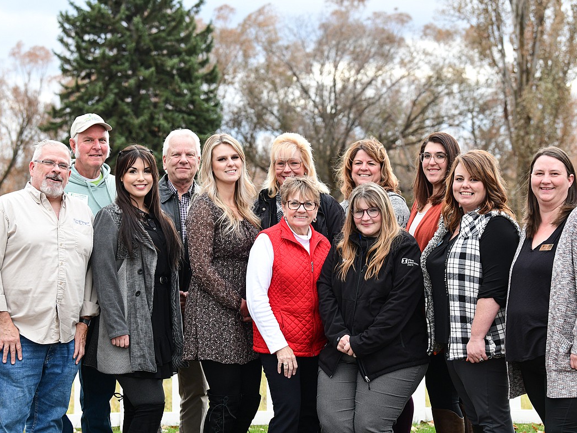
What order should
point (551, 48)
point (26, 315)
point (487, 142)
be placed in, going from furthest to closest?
point (487, 142) → point (551, 48) → point (26, 315)

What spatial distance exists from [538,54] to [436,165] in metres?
13.7

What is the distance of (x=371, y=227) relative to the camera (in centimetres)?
364

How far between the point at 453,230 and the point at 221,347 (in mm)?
1672

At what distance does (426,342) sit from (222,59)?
27618 millimetres

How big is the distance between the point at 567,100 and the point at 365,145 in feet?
44.6

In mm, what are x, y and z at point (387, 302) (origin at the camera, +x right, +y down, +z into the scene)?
(613, 527, 3518)

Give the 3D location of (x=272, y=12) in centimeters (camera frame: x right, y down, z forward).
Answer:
(-77, -972, 2731)

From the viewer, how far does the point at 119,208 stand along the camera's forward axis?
3.73 meters

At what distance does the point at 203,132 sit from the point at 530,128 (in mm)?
14540

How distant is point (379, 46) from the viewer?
2571 centimetres

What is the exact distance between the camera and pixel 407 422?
4.10 m

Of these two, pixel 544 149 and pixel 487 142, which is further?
pixel 487 142

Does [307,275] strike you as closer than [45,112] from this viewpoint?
Yes

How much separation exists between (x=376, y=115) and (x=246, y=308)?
2253 cm

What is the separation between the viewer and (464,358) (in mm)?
3426

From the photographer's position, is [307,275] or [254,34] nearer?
[307,275]

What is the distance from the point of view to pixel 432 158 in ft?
13.7

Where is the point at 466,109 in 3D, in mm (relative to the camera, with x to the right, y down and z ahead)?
(7721, -4617, 24682)

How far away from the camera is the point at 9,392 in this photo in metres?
3.34

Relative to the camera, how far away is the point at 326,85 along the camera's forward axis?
83.6 ft

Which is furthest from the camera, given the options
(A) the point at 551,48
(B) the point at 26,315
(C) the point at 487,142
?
(C) the point at 487,142

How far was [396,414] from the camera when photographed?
11.6 feet
